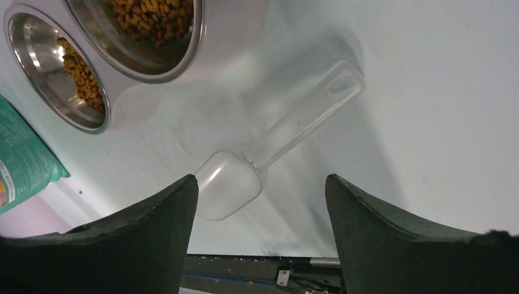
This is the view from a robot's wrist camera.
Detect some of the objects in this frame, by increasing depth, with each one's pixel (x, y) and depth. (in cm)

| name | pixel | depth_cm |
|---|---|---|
| stainless steel bowl | [142, 61] | 21.8 |
| stainless steel bowl | [32, 36] | 27.3 |
| clear plastic scoop | [228, 180] | 32.8 |
| green food bag | [27, 165] | 46.3 |

